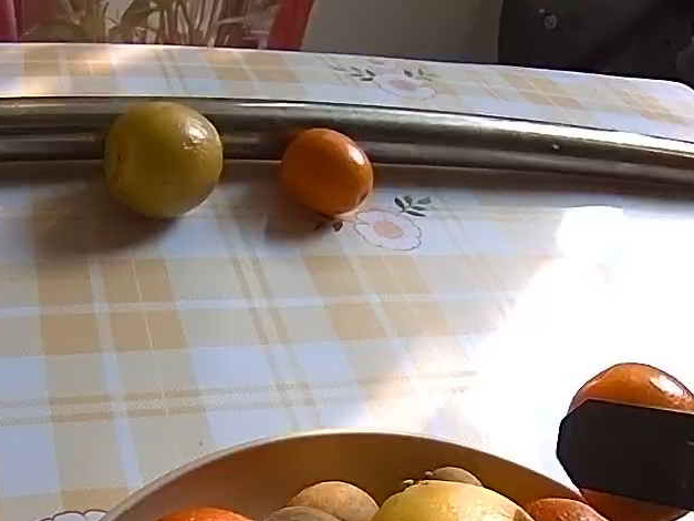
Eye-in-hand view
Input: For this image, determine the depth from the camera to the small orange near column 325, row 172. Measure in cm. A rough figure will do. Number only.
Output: 34
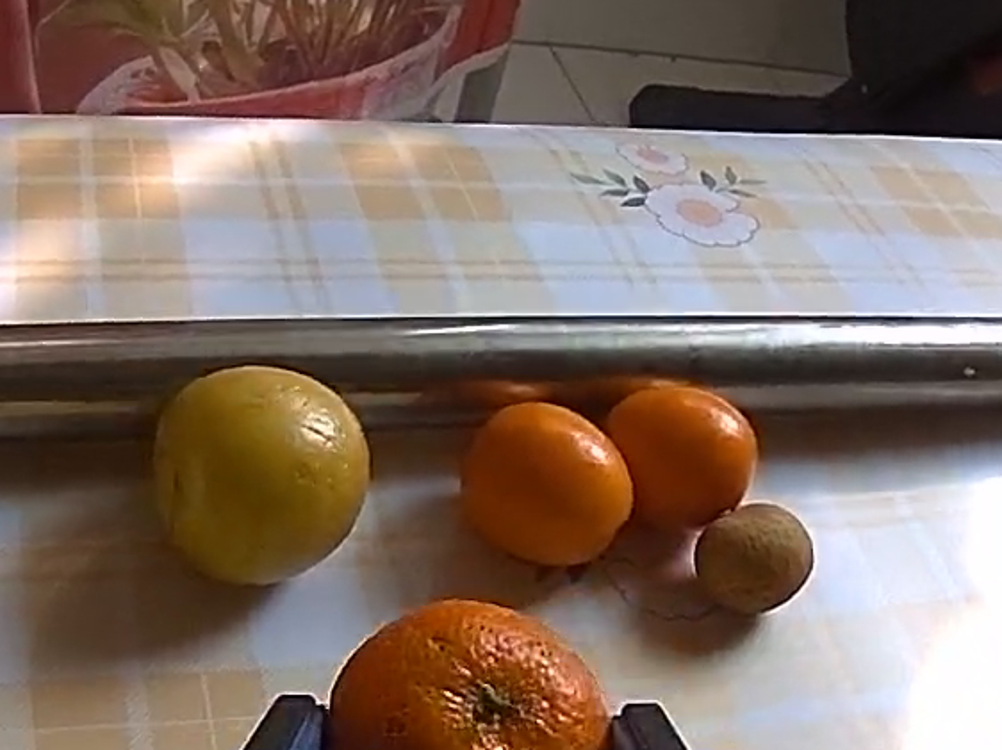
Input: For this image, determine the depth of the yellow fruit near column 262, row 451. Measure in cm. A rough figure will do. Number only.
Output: 27
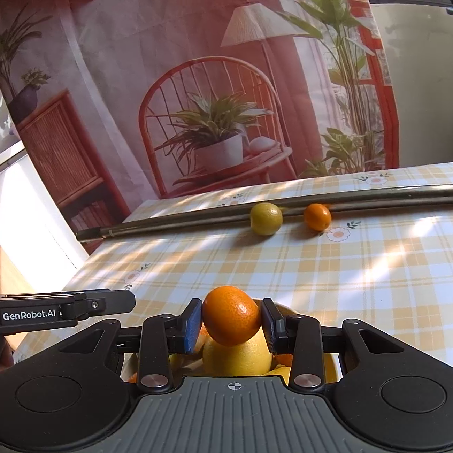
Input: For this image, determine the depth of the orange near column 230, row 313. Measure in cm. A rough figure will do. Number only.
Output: 13
